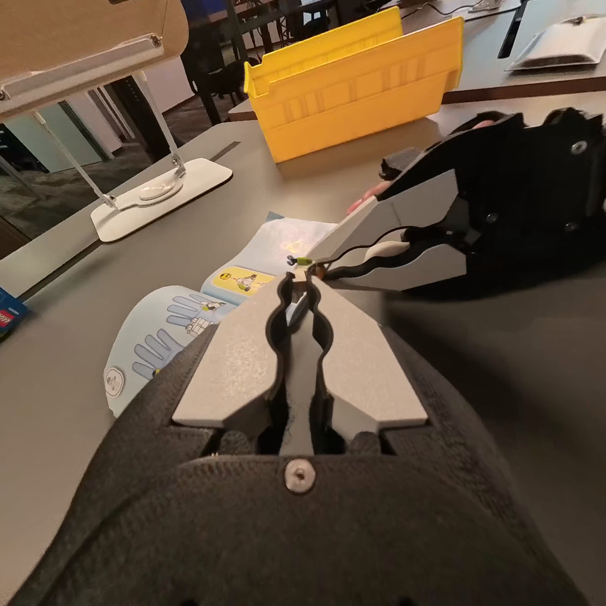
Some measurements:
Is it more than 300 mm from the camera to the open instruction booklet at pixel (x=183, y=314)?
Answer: no
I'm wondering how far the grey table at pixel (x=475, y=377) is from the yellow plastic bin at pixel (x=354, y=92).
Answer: approximately 393 mm
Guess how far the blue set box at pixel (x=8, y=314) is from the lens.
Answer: approximately 275 mm
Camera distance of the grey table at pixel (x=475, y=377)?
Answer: approximately 154 mm
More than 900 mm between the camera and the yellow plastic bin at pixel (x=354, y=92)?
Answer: no
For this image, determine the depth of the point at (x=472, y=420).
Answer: approximately 64 mm
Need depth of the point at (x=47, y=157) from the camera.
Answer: approximately 3347 mm
